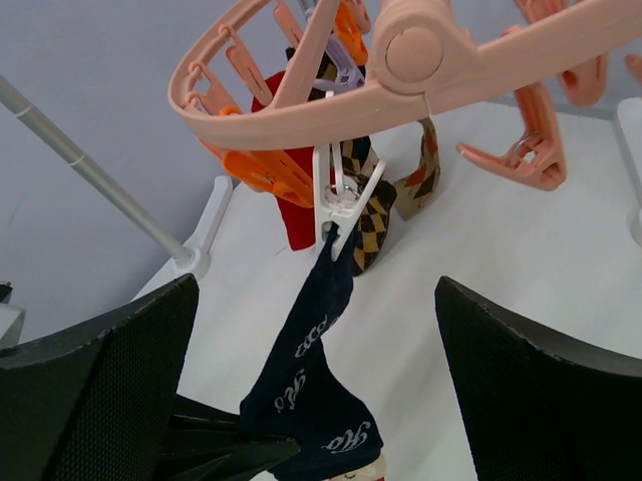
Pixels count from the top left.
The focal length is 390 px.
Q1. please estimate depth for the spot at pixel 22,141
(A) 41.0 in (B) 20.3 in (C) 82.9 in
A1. (B) 20.3 in

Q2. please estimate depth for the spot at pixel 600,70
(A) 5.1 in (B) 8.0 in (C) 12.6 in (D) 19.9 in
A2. (A) 5.1 in

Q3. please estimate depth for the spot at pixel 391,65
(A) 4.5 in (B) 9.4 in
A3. (A) 4.5 in

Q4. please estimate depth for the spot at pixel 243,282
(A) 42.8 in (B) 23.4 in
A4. (B) 23.4 in

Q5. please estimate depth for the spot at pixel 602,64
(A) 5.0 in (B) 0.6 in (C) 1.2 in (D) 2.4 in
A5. (A) 5.0 in

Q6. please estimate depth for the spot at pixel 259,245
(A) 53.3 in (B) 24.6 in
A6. (B) 24.6 in

